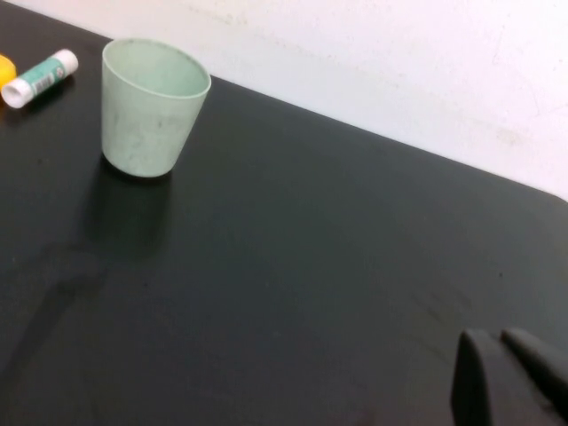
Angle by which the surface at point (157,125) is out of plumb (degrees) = 9
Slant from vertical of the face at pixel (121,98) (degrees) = 7
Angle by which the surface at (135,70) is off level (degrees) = 68
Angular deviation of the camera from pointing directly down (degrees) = 52
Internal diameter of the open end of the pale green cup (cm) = 7.6
